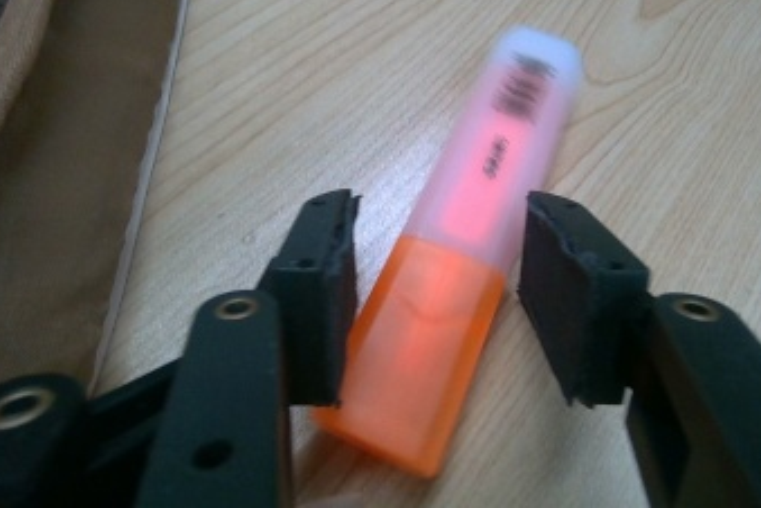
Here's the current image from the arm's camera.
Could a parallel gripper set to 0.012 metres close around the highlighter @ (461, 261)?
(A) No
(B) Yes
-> A
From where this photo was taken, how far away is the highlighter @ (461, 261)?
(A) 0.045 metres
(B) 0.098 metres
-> B
